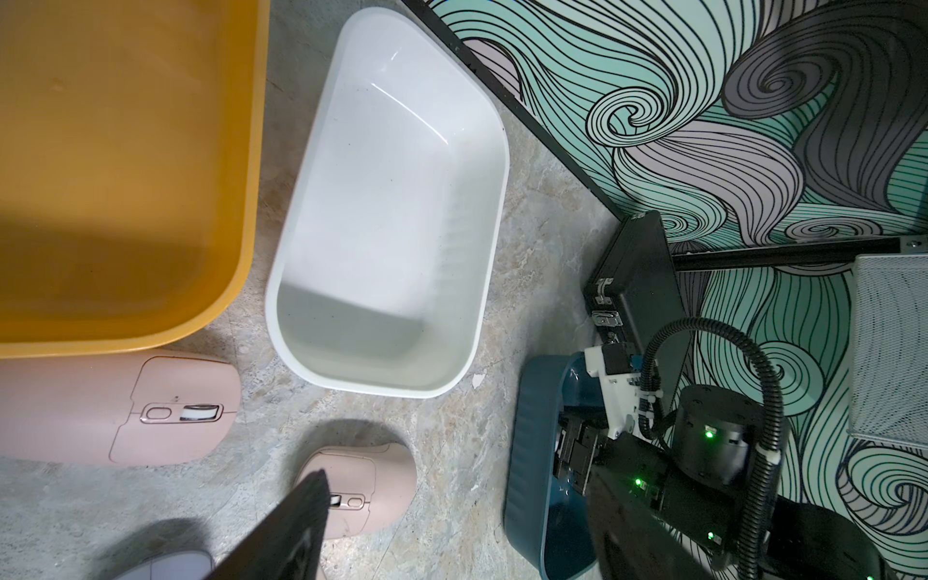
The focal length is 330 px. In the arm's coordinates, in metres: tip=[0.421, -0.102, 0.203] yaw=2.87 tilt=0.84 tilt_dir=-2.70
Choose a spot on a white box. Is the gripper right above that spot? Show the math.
White box: pixel (383, 390)
Going straight down, the gripper lands at: (291, 378)
Gap right in the image ~ 0.042 m
Gap up in the image ~ -0.004 m
Image right, in the arm's axes = (cos(yaw), sin(yaw)) = (cos(2.87), sin(2.87)) = (-0.963, 0.268)
Image up, in the arm's axes = (-sin(yaw), cos(yaw)) = (-0.268, -0.963)
Move = gap right * image right + gap up * image up = 0.042 * (-0.963, 0.268) + (-0.004) * (-0.268, -0.963) = (-0.039, 0.015) m
New position = tip + move = (0.421, -0.102) + (-0.039, 0.015) = (0.382, -0.087) m
Length of the move = sqrt((-0.039)**2 + 0.015**2) = 0.042 m
Lined up (within 0.02 m)? 0.042 >= 0.02, so no
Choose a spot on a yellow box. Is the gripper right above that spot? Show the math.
Yellow box: pixel (240, 211)
Going straight down, the gripper lands at: (291, 378)
Gap right in the image ~ -0.041 m
Gap up in the image ~ 0.095 m
Image right, in the arm's axes = (cos(yaw), sin(yaw)) = (cos(2.87), sin(2.87)) = (-0.963, 0.268)
Image up, in the arm's axes = (-sin(yaw), cos(yaw)) = (-0.268, -0.963)
Move = gap right * image right + gap up * image up = -0.041 * (-0.963, 0.268) + 0.095 * (-0.268, -0.963) = (0.014, -0.102) m
New position = tip + move = (0.421, -0.102) + (0.014, -0.102) = (0.435, -0.204) m
Length of the move = sqrt(0.014**2 + (-0.102)**2) = 0.103 m
Lined up (within 0.02 m)? 0.103 >= 0.02, so no
